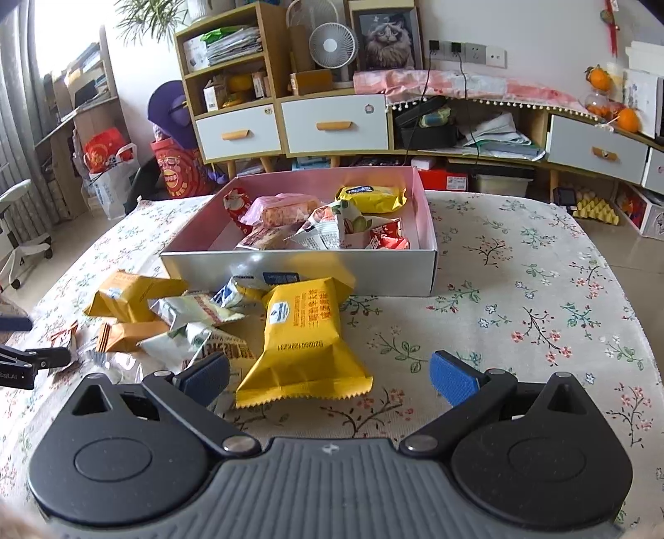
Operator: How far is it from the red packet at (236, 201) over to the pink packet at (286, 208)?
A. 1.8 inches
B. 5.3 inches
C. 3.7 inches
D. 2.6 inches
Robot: D.
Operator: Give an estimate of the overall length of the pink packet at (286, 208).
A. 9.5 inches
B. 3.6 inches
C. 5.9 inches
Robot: B.
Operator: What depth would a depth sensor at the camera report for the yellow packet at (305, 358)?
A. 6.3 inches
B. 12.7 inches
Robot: A.
